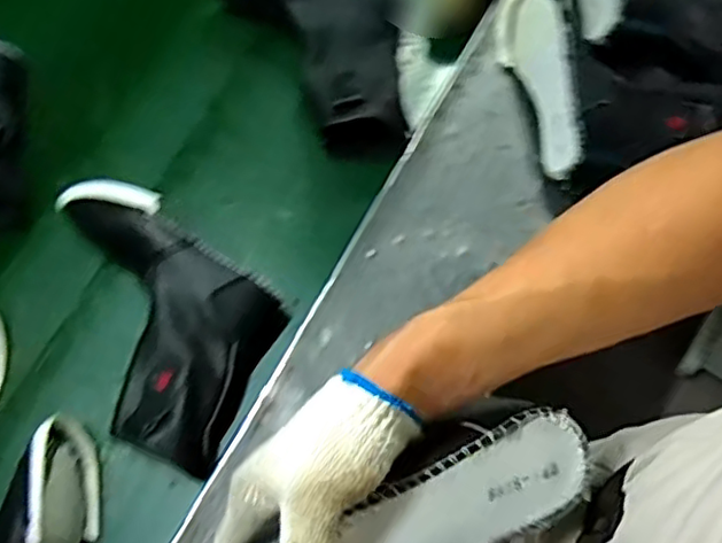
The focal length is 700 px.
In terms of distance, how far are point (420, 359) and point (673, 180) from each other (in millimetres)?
158

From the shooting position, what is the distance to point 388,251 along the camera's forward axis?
845 millimetres

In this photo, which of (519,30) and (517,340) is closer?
(517,340)

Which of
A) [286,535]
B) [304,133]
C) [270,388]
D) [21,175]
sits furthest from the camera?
[304,133]

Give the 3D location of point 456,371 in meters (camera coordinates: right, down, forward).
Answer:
(0.052, 0.055, 0.380)

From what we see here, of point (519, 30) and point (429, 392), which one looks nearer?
point (429, 392)

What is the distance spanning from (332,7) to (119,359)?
524 millimetres

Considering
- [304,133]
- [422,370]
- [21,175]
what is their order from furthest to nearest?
1. [304,133]
2. [21,175]
3. [422,370]

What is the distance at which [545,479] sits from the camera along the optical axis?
41.0 cm

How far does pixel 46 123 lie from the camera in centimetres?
91.3

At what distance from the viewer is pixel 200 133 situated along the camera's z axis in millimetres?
964

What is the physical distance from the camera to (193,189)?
916mm

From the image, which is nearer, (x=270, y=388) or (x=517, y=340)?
(x=517, y=340)

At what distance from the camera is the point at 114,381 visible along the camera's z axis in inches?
33.18

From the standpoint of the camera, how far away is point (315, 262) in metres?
0.922

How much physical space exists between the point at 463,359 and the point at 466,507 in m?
0.087

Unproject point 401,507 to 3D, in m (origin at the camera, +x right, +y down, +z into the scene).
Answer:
(0.022, 0.128, 0.370)

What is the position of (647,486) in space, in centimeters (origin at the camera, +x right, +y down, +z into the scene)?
(15.9, 11.9, 38.5)

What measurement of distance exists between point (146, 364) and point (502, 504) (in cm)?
48.4

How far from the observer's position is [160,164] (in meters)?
0.944

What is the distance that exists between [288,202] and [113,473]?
0.407 metres

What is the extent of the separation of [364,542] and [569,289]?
0.559 feet

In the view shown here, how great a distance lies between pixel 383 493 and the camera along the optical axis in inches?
14.45
